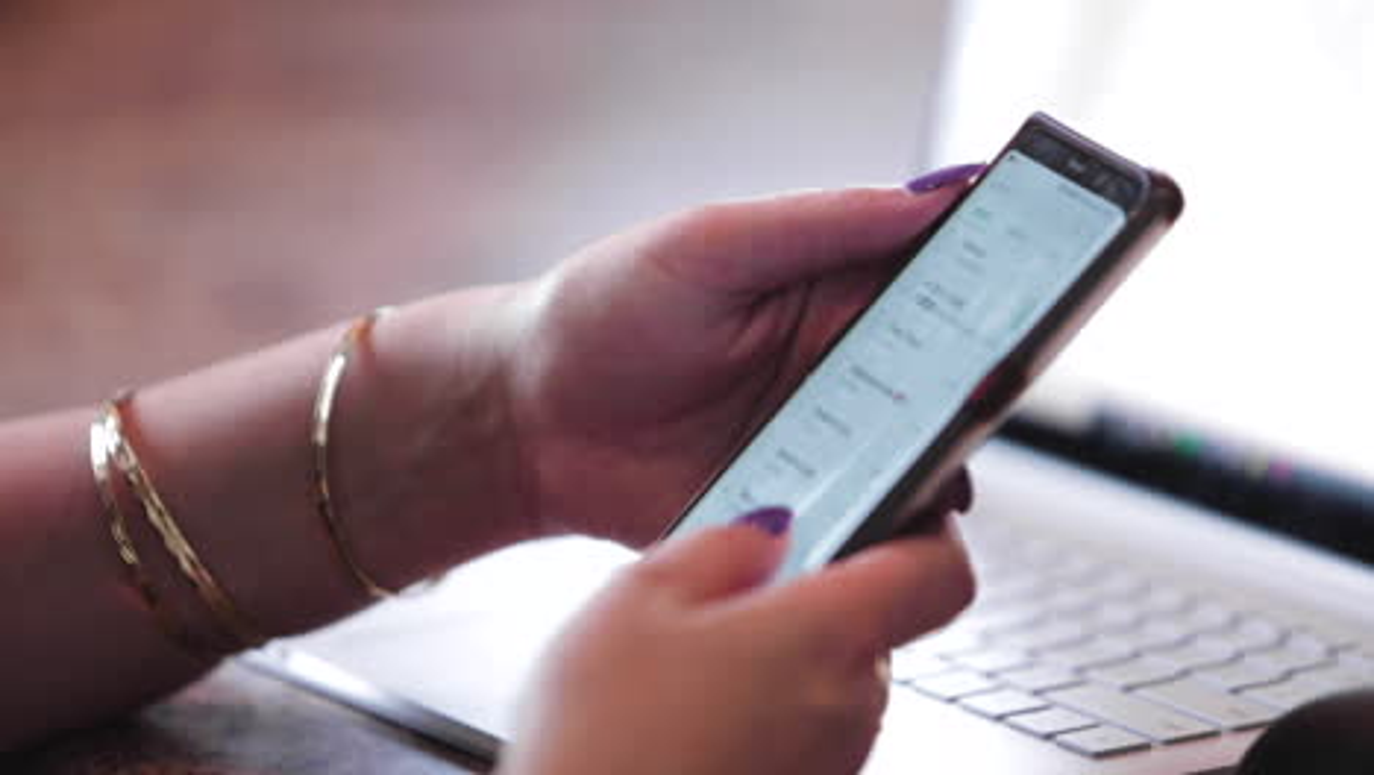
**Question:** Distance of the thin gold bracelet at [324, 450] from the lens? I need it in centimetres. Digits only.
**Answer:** 62.2

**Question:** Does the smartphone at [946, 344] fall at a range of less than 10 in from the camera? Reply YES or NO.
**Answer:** NO

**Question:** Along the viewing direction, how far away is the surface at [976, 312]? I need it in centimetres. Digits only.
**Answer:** 53.1

